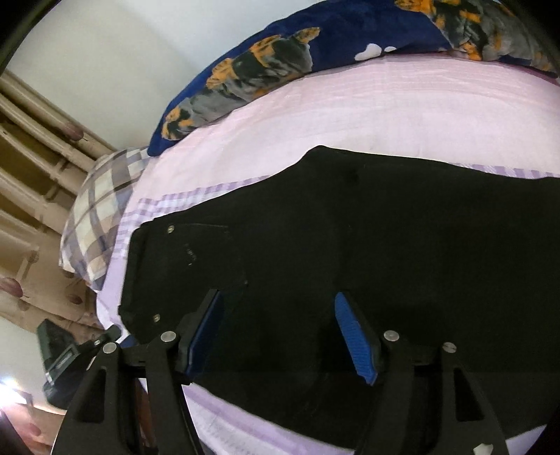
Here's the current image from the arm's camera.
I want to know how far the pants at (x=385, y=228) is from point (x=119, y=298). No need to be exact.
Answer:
486 mm
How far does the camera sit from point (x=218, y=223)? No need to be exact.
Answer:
212 mm
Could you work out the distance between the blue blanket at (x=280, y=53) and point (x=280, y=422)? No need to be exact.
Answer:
457 mm
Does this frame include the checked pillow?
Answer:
yes
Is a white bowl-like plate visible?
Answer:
no
